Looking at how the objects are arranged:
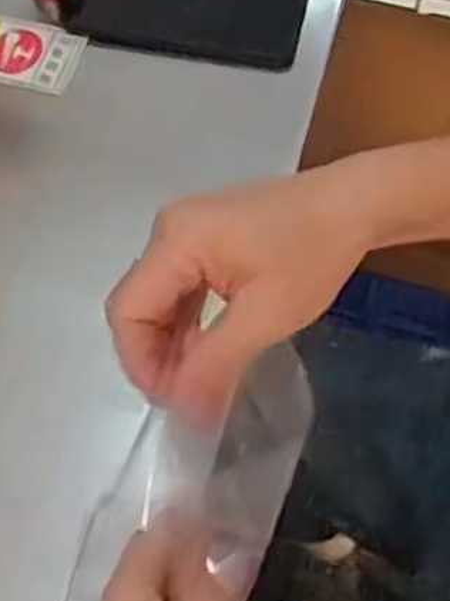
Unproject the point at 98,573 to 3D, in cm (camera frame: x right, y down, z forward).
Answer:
(-6.1, 13.2, 48.1)

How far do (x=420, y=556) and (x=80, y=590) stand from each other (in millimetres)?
269

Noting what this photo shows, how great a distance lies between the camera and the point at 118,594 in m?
0.33

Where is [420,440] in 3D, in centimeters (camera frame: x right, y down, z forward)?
(14.4, 10.2, 69.0)

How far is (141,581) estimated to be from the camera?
1.086 feet

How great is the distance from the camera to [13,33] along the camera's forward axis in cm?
61.0

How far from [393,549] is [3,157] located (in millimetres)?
415

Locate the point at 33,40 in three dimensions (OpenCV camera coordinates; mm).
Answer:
(-128, -173, 608)

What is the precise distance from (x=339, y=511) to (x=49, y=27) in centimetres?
39.1

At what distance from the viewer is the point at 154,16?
2.023ft

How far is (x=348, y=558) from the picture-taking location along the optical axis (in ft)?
2.16

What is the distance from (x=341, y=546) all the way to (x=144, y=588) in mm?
358

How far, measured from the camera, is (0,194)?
723mm

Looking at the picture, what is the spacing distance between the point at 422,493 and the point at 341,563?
0.08 m

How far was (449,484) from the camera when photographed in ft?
2.22

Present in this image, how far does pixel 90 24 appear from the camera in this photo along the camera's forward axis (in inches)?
24.24

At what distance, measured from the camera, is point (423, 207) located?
396 mm
